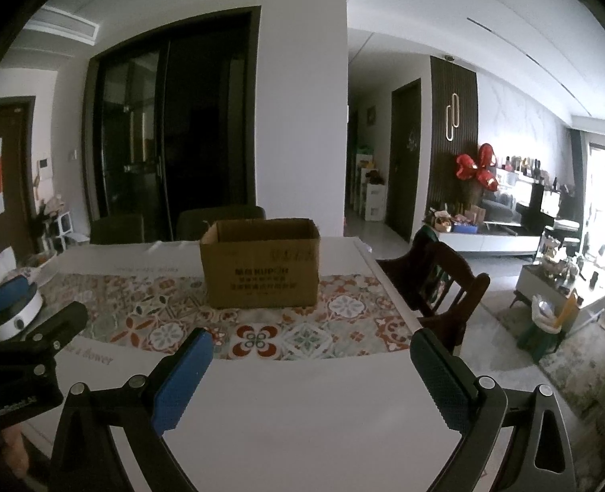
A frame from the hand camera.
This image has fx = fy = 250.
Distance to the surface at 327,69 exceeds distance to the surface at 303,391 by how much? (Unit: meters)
roughly 0.99 meters

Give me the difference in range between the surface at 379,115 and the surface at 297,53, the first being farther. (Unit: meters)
roughly 2.28 meters

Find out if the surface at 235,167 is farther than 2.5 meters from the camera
no

